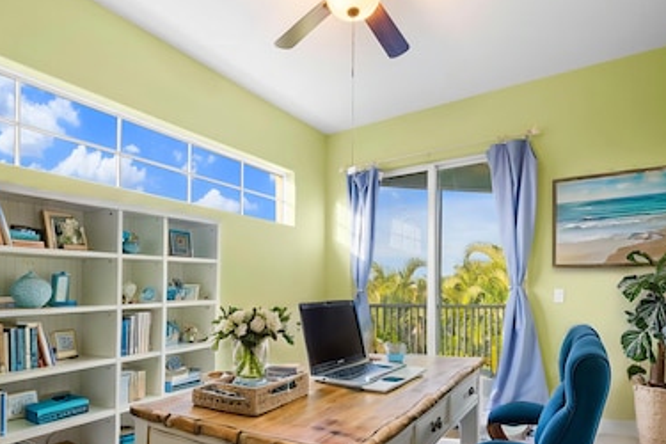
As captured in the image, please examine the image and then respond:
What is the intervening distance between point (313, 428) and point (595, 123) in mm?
3643

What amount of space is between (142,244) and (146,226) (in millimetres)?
122

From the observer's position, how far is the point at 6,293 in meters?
2.31

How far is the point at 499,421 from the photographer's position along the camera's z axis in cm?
197

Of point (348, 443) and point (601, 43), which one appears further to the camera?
point (601, 43)

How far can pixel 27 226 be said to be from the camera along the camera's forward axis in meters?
2.44

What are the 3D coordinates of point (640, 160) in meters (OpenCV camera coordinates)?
(2.35, -0.44, 3.58)

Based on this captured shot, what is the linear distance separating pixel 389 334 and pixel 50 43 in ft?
12.2

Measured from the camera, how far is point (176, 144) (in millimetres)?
3537

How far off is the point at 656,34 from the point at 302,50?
2525mm

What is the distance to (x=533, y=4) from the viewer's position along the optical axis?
3020 mm

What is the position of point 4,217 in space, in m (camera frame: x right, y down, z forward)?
(-1.67, -0.01, 2.24)

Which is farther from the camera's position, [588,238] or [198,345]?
[588,238]

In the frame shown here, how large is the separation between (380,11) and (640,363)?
10.5 feet

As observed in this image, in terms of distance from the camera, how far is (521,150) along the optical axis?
13.1 feet

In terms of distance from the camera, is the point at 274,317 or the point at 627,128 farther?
the point at 627,128

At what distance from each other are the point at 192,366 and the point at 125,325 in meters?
0.77

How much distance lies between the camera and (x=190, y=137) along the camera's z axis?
11.9 feet

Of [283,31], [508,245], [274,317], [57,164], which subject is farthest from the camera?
[508,245]

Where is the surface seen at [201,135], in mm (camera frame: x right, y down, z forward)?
(-1058, -658, 3662)

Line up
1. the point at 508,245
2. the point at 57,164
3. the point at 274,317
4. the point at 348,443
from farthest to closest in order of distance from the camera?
the point at 508,245 > the point at 57,164 > the point at 274,317 > the point at 348,443

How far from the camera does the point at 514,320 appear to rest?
3.78 m

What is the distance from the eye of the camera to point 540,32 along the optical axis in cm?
334
